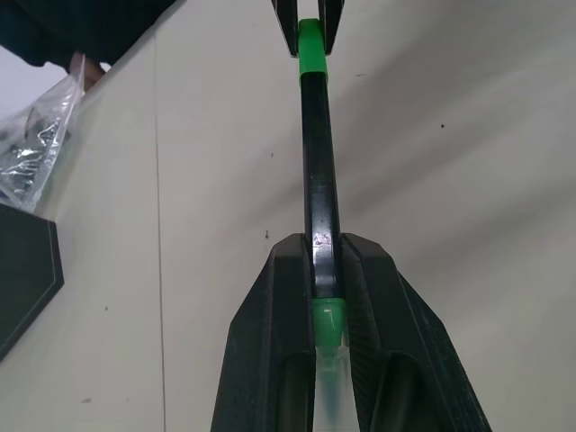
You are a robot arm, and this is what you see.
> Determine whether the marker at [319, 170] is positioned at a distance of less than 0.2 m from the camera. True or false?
true
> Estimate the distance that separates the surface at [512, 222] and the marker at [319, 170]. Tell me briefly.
approx 0.095 m
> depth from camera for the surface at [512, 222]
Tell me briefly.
Around 0.146 m.
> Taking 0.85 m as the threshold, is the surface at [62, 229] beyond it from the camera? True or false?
false
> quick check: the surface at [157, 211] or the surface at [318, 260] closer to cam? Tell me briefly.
Looks like the surface at [318, 260].
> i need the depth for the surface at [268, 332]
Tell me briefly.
Around 0.063 m.
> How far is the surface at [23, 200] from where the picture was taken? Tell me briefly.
Maybe 0.439 m.
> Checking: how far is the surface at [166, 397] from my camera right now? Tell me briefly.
Somewhere near 0.228 m.
